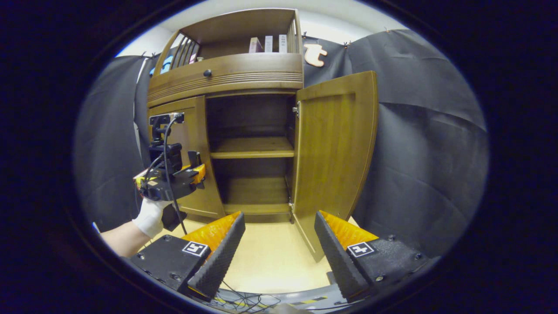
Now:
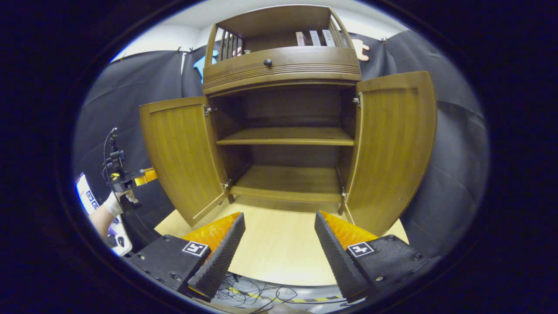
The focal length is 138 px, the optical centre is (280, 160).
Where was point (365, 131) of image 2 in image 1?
[303, 141]
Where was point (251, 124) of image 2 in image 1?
hidden
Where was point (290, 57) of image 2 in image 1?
[233, 66]
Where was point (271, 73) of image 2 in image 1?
[210, 84]
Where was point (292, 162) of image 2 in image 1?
[240, 173]
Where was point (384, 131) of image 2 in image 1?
[321, 142]
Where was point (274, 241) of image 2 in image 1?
hidden
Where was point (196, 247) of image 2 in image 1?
on the gripper
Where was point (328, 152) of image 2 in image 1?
[275, 161]
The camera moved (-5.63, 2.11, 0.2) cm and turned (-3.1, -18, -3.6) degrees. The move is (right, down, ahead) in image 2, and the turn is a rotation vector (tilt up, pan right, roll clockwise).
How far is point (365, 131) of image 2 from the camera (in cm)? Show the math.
Same point in image 1: (303, 141)
Lens distortion: too large to triangulate
Estimated depth ≈ 31.4 cm
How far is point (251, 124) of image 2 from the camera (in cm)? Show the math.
Same point in image 1: hidden, so can't triangulate
Estimated depth ≈ 71.3 cm
